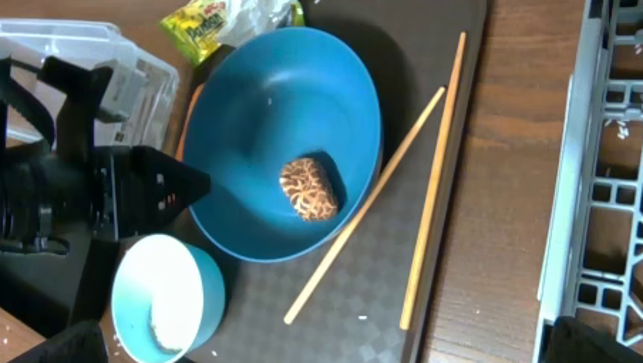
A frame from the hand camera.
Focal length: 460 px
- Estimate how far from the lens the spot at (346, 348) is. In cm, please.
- roughly 37.7 centimeters
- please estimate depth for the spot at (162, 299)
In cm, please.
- roughly 46.8 centimeters
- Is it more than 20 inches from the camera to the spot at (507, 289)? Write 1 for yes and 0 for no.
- 0
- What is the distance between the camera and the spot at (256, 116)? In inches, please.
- roughly 17.9 inches
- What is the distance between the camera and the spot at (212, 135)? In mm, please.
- roughly 453 millimeters
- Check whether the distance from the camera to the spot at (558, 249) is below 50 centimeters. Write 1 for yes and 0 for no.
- 1
